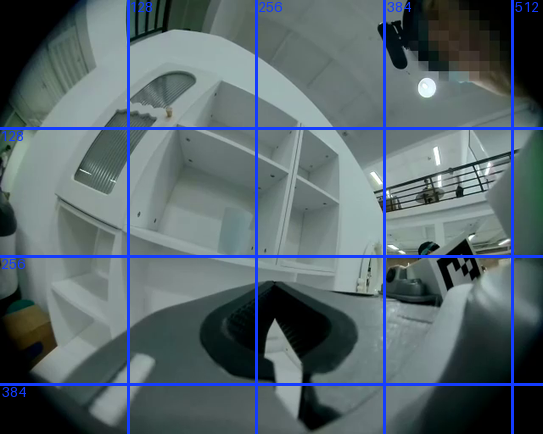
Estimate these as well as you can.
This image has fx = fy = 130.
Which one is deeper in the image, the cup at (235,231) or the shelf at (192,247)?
Looks like the cup.
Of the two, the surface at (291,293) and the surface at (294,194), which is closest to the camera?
That would be the surface at (291,293).
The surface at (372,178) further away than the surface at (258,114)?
yes
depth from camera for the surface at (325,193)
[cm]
That's 49.6 cm.
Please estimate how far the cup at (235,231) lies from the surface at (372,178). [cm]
About 590.8 cm, straight-line.
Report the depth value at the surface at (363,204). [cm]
It's about 121.8 cm away.
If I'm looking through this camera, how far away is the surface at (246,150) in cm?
Its depth is about 35.5 cm.
